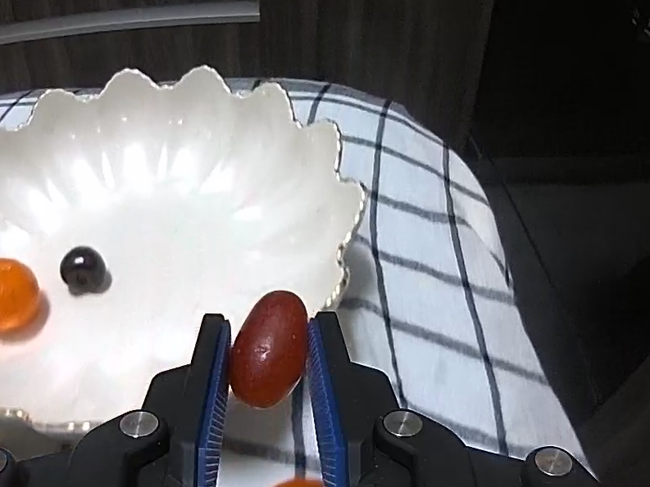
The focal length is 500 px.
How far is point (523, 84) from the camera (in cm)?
68.8
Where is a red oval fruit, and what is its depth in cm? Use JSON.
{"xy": [267, 361], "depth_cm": 10.8}
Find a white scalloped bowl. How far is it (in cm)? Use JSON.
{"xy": [208, 201], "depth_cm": 35.0}
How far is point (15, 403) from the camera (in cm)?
21.4
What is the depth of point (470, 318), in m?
0.267
